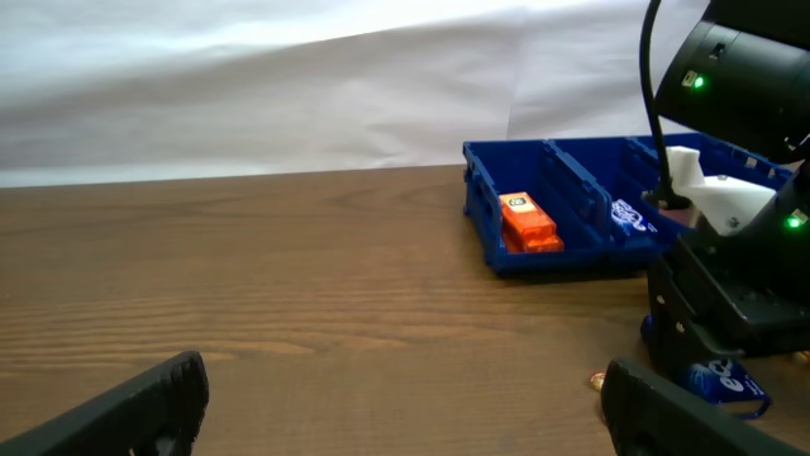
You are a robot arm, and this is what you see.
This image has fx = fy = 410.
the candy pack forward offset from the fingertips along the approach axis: 11.6 inches
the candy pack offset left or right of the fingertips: right by 4.3 inches
